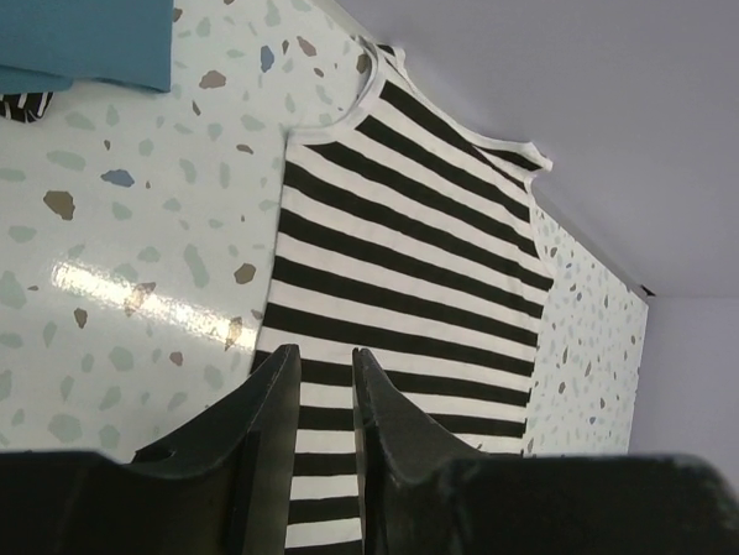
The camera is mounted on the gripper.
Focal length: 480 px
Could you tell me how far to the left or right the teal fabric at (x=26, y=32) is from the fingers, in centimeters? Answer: 15.9 left
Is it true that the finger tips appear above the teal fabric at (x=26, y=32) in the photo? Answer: no
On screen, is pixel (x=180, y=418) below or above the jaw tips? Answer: below
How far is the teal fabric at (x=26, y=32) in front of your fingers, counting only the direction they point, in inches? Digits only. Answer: 7.0
